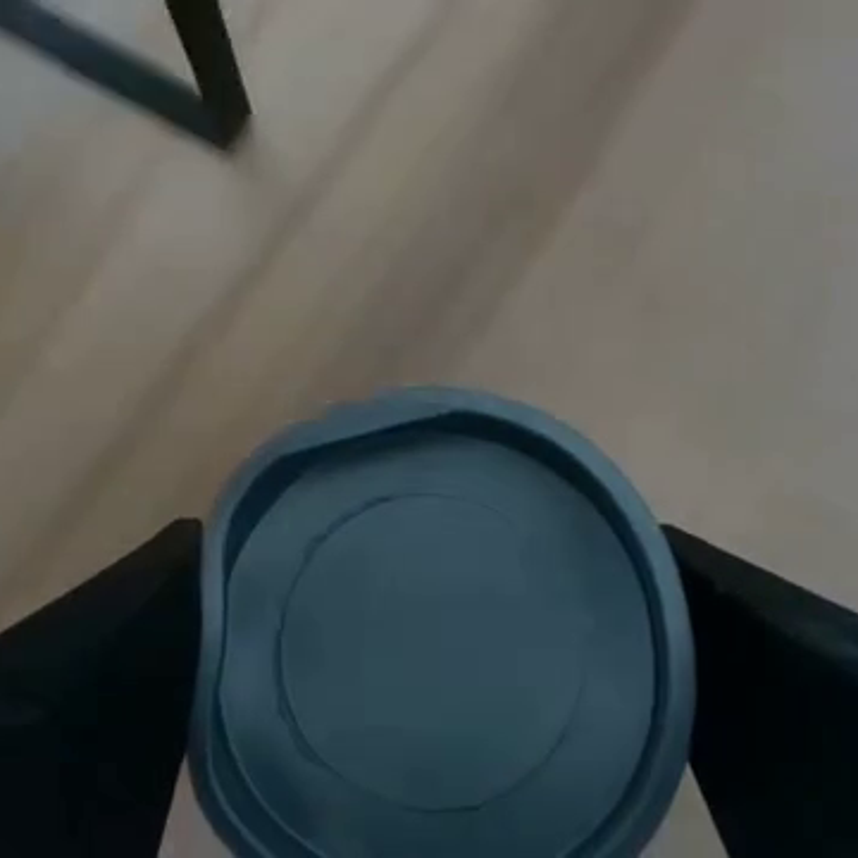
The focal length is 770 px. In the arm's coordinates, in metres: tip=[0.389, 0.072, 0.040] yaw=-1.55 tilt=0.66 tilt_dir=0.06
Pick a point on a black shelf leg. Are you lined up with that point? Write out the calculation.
Black shelf leg: at (199, 58)
Spot straight below the gripper: (440, 571)
Gap right in the image ≈ -0.045 m
Gap up in the image ≈ 0.103 m
Image right, in the arm's axes = (cos(yaw), sin(yaw)) = (cos(-1.55), sin(-1.55)) = (0.021, -1.000)
Image up, in the arm's axes = (-sin(yaw), cos(yaw)) = (1.000, 0.021)
Move = gap right * image right + gap up * image up = -0.045 * (0.021, -1.000) + 0.103 * (1.000, 0.021) = (0.102, 0.047) m
Goal = tip + move = (0.389, 0.072) + (0.102, 0.047) = (0.491, 0.119) m
Length of the move = sqrt(0.102^2 + 0.047^2) = 0.112 m
Lined up (within 0.02 m)? 0.112 >= 0.02, so no
